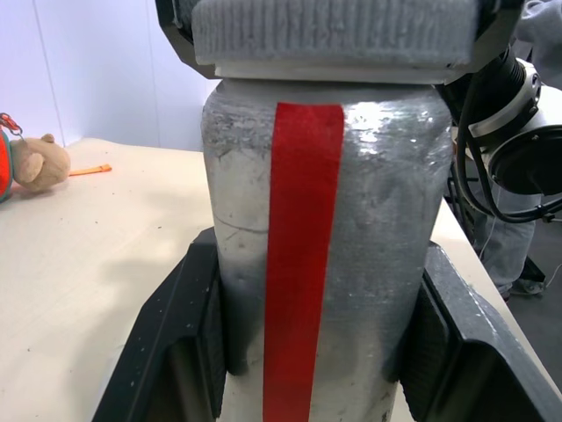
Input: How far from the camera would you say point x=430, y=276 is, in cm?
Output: 6.8 cm
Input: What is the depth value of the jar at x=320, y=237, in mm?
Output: 57 mm
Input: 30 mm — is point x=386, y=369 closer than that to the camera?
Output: Nope
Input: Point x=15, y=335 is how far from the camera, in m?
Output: 0.257 m
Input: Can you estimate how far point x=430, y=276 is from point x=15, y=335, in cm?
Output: 30.7 cm
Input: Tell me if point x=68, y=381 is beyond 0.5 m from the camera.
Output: Nope
